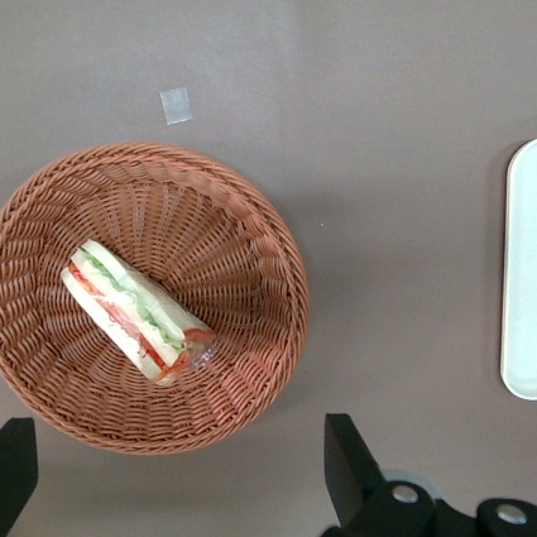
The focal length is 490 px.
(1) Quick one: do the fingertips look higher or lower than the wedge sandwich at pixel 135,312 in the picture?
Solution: Lower.
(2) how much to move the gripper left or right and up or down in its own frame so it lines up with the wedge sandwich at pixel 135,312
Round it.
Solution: 5 cm to the left, 4 cm down.
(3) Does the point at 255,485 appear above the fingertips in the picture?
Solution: No.
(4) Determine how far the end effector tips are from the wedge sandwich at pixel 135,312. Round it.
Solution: 23 cm.
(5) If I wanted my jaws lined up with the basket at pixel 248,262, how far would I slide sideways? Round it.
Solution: 5 cm to the right.
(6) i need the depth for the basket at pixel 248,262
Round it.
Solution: 47 cm.
